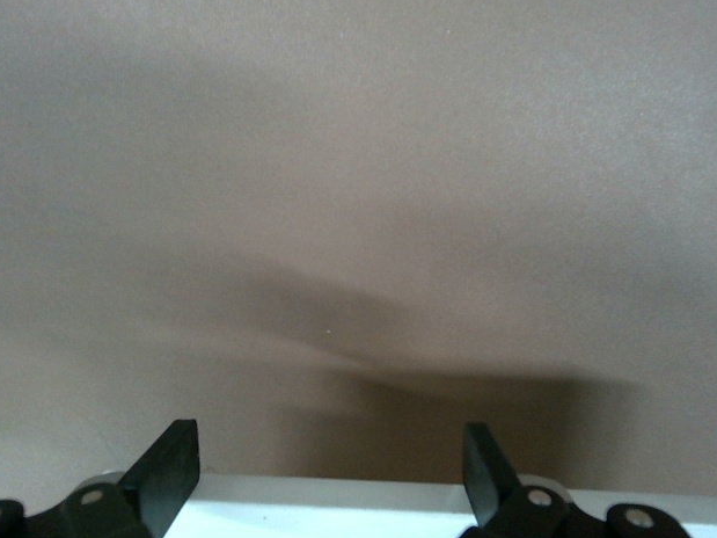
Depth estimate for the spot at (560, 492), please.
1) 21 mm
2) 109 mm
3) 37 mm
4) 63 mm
2
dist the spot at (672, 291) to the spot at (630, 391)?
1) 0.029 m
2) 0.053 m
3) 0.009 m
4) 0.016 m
2
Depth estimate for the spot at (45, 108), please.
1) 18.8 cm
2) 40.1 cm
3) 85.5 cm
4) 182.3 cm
1
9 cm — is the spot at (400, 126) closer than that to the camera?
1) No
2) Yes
1
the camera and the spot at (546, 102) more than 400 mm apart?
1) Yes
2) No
2
